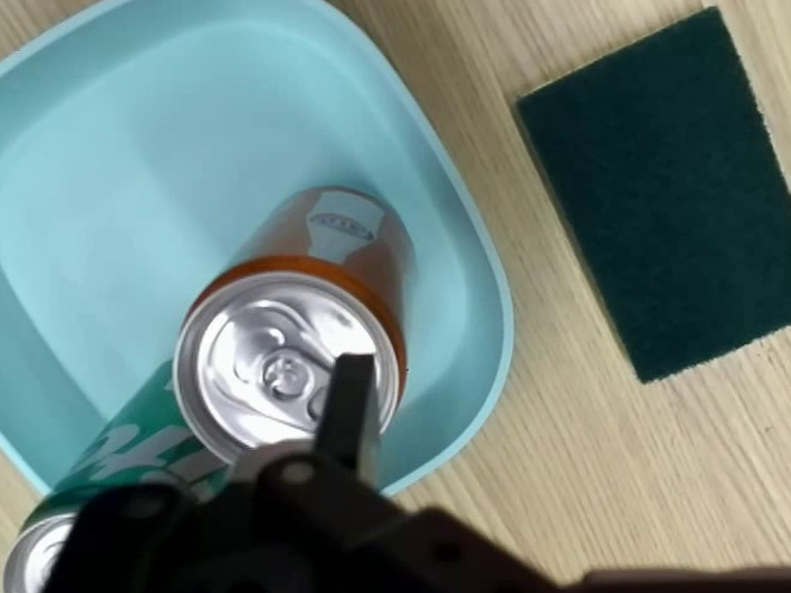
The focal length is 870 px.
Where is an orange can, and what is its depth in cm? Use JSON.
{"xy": [300, 307], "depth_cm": 20.5}
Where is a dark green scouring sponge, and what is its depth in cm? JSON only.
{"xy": [645, 129], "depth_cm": 28.1}
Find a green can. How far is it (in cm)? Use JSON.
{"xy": [147, 450], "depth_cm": 24.5}
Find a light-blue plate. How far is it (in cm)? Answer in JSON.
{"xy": [205, 99], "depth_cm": 29.6}
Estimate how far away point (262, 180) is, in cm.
30.4
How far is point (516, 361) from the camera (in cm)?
32.5
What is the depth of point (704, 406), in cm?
32.8
